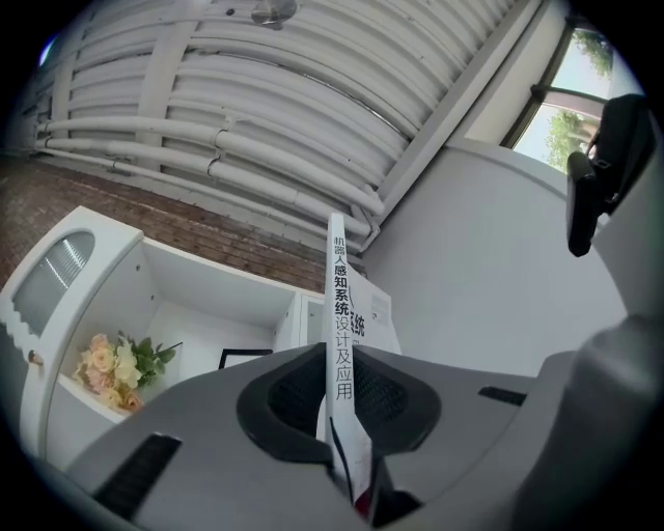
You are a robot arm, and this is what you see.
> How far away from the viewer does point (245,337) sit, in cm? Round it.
That's 32 cm.
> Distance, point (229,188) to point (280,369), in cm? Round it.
Best guess: 101 cm.
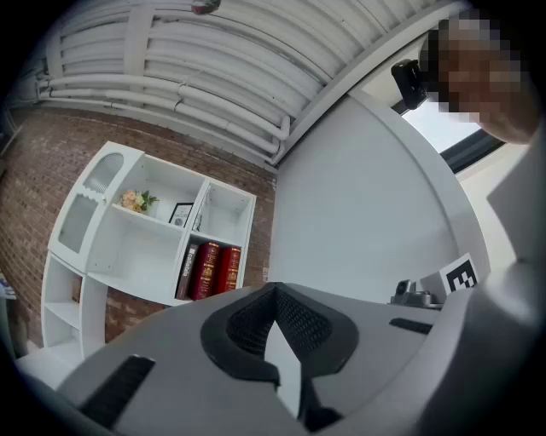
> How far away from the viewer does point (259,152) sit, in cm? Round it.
That's 117 cm.
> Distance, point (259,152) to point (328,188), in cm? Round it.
Best guess: 79 cm.
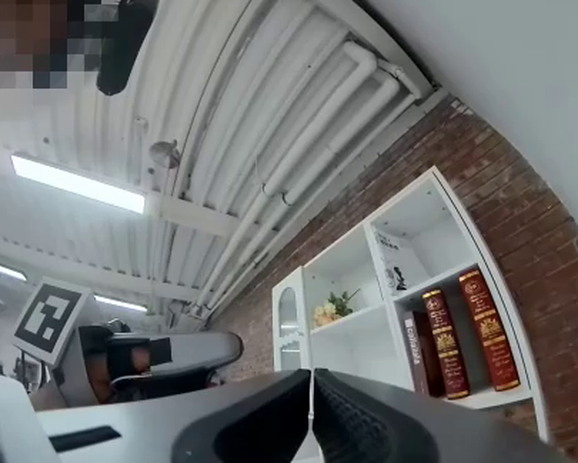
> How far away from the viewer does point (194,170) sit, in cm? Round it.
That's 174 cm.
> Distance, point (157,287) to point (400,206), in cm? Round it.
Best guess: 363 cm.
